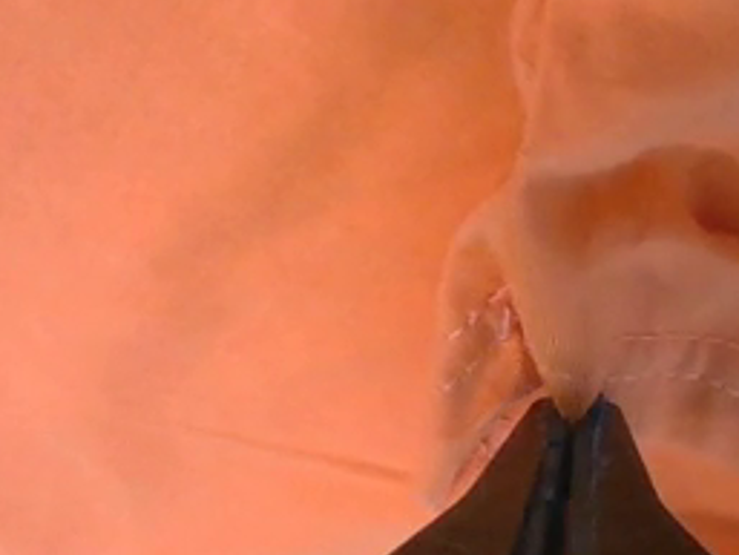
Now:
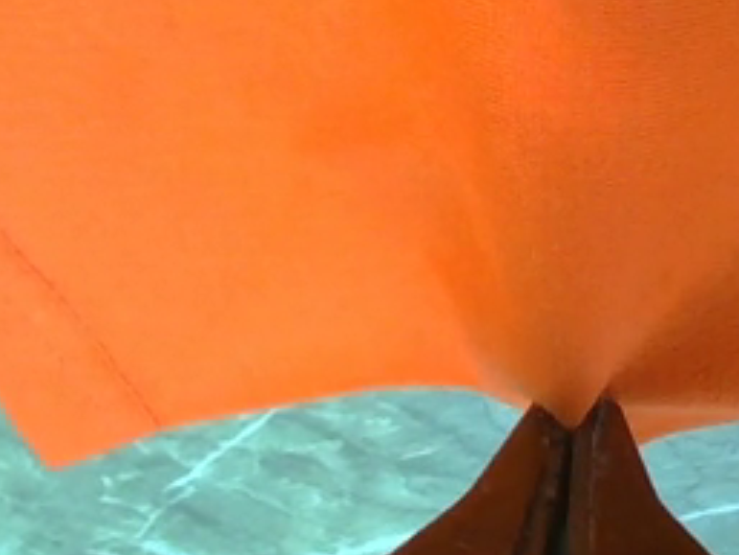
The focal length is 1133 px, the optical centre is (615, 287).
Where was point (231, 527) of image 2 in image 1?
out of view
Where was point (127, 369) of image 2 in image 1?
out of view
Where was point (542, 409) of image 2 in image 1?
on the gripper
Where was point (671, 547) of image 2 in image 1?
on the gripper
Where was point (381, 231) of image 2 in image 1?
out of view
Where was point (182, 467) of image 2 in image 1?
out of view
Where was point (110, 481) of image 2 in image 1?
out of view
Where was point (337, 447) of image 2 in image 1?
out of view
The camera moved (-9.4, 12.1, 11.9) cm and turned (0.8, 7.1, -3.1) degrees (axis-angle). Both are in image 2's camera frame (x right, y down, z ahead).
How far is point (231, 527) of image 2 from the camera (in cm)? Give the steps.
Match in image 1: out of view, so can't triangulate
Estimated depth ≈ 21.5 cm
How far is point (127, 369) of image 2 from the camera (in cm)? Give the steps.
Match in image 1: out of view, so can't triangulate
Estimated depth ≈ 17.6 cm
